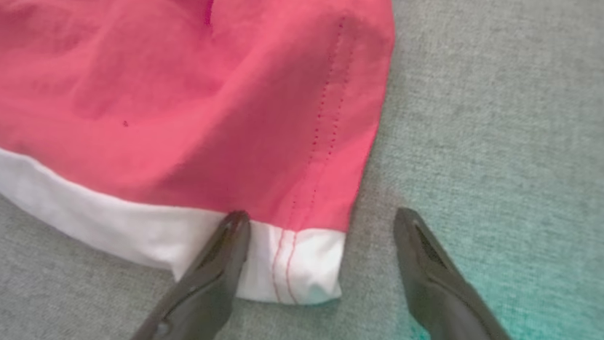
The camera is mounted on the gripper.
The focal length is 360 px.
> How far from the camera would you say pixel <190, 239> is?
Approx. 3.9in
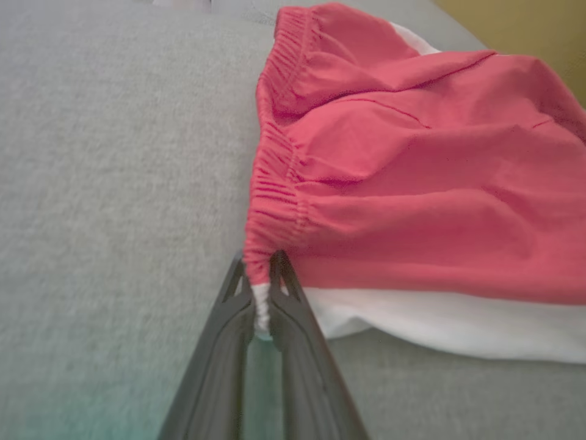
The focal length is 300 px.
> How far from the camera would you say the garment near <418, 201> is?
Approx. 5.2in
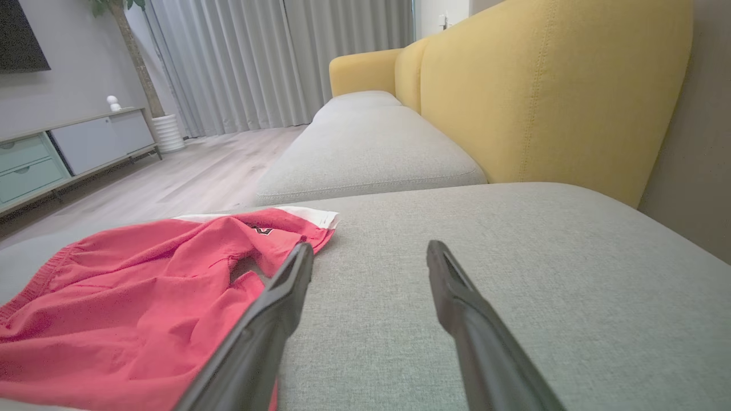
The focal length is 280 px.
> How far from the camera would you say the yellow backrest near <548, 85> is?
Approx. 19.6in
